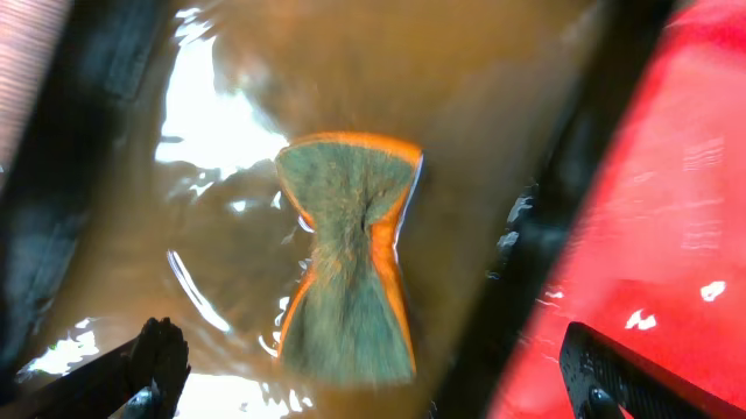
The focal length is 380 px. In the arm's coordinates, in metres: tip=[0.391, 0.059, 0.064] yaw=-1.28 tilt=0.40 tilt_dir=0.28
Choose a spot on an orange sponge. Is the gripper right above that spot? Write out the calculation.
Orange sponge: at (349, 268)
Spot straight below the gripper: (370, 299)
Gap right in the picture ~ -0.007 m
Gap up in the picture ~ 0.011 m
Picture right, in the arm's axes = (cos(yaw), sin(yaw)) = (cos(-1.28), sin(-1.28)) = (0.287, -0.958)
Picture up, in the arm's axes = (-sin(yaw), cos(yaw)) = (0.958, 0.287)
Move = gap right * picture right + gap up * picture up = -0.007 * (0.287, -0.958) + 0.011 * (0.958, 0.287) = (0.009, 0.010) m
New position = tip + move = (0.391, 0.059) + (0.009, 0.010) = (0.400, 0.069) m
Distance to move = sqrt(0.009**2 + 0.010**2) = 0.013 m
Lined up (within 0.02 m)? 0.013 < 0.02, so yes
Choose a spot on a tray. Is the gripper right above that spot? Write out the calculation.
Tray: at (664, 233)
Spot straight below the gripper: (370, 299)
Gap right in the picture ~ 0.130 m
Gap up in the picture ~ 0.022 m
Picture right, in the arm's axes = (cos(yaw), sin(yaw)) = (cos(-1.28), sin(-1.28)) = (0.287, -0.958)
Picture up, in the arm's axes = (-sin(yaw), cos(yaw)) = (0.958, 0.287)
Move = gap right * picture right + gap up * picture up = 0.130 * (0.287, -0.958) + 0.022 * (0.958, 0.287) = (0.058, -0.118) m
New position = tip + move = (0.391, 0.059) + (0.058, -0.118) = (0.449, -0.059) m
Distance to move = sqrt(0.058**2 + (-0.118)**2) = 0.131 m
Lined up (within 0.02 m)? 0.131 >= 0.02, so no
